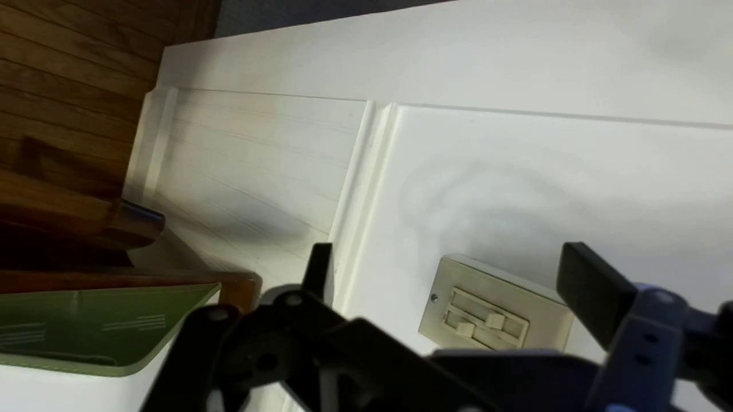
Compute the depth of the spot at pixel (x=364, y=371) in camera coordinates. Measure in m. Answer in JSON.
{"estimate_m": 0.08}
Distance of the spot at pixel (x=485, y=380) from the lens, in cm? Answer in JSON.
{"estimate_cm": 9}
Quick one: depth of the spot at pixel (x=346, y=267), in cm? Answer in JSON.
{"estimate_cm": 48}
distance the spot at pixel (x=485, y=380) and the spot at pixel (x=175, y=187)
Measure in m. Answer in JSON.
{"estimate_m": 0.88}
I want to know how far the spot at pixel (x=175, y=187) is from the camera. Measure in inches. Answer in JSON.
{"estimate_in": 34}
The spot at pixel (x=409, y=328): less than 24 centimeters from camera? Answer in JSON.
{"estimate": false}
